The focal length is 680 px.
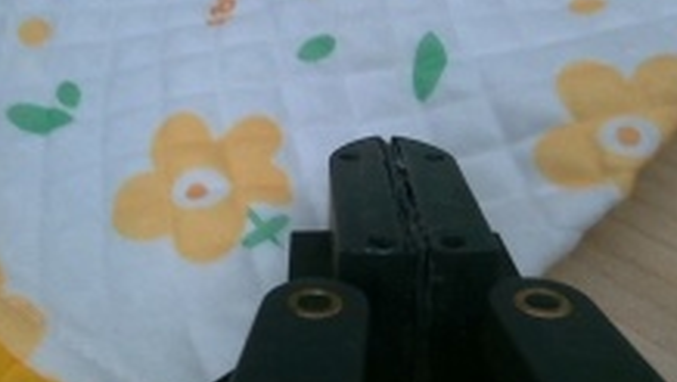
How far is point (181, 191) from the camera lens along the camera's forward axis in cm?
9.6

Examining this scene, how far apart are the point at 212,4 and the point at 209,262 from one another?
0.07m

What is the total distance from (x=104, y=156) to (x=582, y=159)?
73mm

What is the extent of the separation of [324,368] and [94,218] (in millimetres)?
50

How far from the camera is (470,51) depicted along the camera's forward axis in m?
0.12

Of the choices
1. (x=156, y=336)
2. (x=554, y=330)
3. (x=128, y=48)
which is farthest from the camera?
(x=128, y=48)

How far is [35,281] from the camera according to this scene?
9.3 cm

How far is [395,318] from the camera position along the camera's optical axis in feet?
0.24

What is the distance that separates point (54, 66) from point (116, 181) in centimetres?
4.8

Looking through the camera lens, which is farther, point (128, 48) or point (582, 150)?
point (128, 48)

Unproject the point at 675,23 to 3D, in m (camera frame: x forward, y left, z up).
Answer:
(0.121, -0.061, 0.030)

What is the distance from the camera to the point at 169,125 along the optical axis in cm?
10.4

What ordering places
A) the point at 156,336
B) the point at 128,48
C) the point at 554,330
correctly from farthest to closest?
the point at 128,48 → the point at 156,336 → the point at 554,330

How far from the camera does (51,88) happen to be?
0.13m

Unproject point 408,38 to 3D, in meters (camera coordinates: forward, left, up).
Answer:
(0.117, -0.012, 0.027)

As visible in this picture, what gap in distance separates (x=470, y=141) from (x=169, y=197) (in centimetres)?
4.4

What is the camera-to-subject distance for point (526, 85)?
104mm

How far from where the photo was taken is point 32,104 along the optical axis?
130 millimetres

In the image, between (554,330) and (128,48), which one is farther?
(128,48)

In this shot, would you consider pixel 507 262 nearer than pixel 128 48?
Yes

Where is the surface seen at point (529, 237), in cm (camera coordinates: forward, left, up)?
(9.3, -2.6, -0.6)

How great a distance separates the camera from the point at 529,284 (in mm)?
72

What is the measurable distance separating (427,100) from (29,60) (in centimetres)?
8.3
